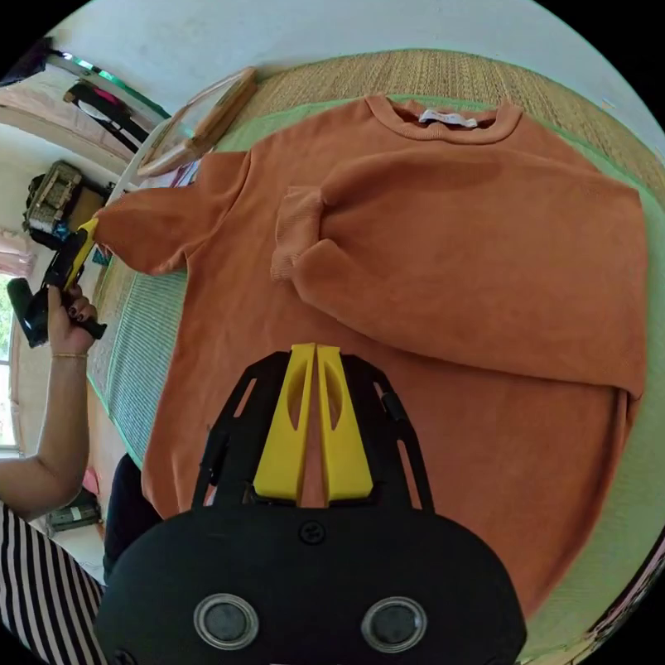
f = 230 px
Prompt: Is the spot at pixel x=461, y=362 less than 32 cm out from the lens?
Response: yes

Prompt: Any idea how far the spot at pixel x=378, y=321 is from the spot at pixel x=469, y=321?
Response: 7.8 cm

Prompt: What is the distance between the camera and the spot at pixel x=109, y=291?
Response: 49.0 cm

